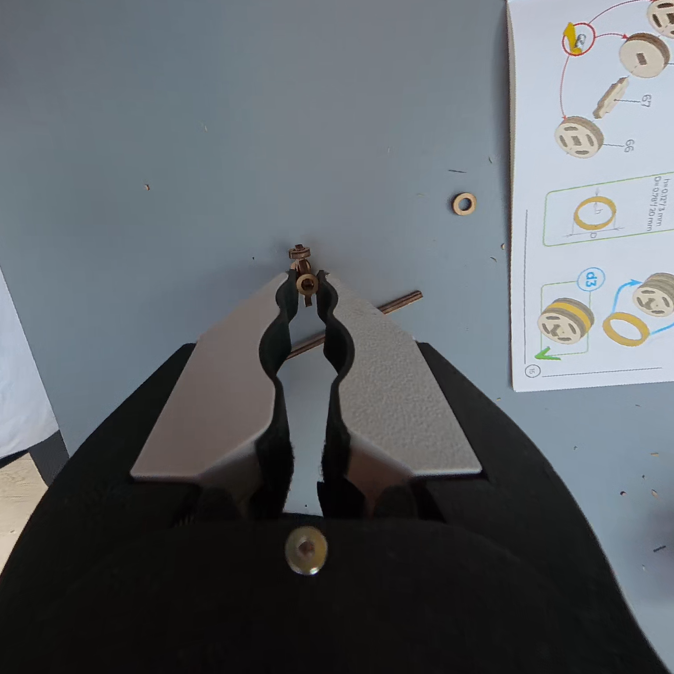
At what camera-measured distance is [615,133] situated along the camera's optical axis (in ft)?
0.421

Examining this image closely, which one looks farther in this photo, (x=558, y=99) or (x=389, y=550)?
(x=558, y=99)

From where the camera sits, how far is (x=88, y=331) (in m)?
0.179

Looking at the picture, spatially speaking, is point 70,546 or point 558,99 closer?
point 70,546

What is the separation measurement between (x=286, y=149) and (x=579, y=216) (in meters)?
0.119

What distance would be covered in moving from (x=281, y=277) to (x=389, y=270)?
0.055 meters

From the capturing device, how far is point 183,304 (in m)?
0.170

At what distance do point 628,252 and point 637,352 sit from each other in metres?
0.045

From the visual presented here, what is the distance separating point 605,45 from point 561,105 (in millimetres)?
21

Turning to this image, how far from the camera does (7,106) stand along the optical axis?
13.8cm

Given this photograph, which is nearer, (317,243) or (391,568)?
(391,568)

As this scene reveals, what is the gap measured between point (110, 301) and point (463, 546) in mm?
185

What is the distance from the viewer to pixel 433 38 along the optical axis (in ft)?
0.399

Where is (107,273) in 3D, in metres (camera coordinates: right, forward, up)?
(-0.116, 0.166, 0.033)

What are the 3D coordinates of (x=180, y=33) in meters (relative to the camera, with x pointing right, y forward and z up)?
(-0.063, 0.124, 0.121)

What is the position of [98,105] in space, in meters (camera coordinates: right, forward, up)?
(-0.104, 0.136, 0.101)

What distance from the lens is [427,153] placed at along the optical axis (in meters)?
0.137

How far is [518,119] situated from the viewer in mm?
127

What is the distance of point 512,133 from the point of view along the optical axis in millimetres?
130

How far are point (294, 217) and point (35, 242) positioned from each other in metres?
0.133

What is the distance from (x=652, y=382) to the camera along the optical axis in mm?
167
